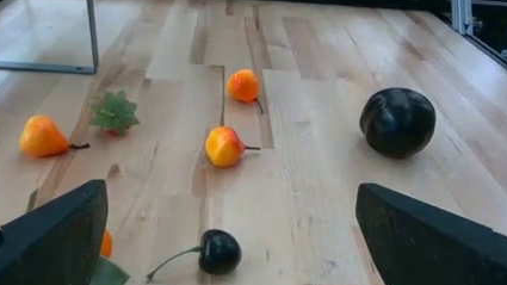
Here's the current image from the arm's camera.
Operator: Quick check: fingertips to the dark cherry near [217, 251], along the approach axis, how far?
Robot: 8.2 centimeters
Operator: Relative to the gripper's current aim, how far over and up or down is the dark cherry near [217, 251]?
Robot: left: 0.0 centimeters / down: 8.1 centimeters
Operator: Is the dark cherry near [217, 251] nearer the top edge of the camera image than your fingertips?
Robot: no
